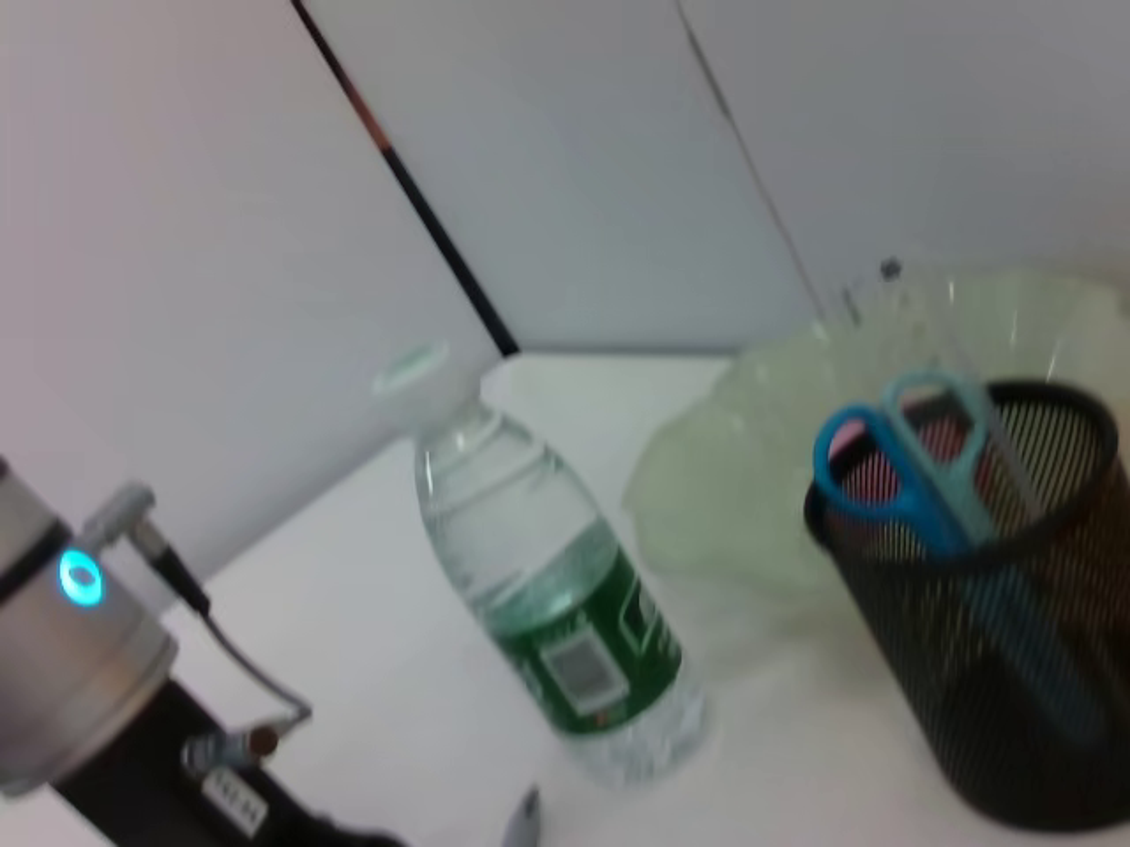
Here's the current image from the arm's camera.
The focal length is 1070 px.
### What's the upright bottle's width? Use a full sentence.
Width-wise, the upright bottle comes in at 5.7 cm.

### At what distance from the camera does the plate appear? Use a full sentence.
The plate appears at a camera distance of 52.2 cm.

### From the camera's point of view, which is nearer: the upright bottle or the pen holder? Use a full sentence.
Comparing how far the upright bottle and the pen holder are from the camera, the nearer is the pen holder.

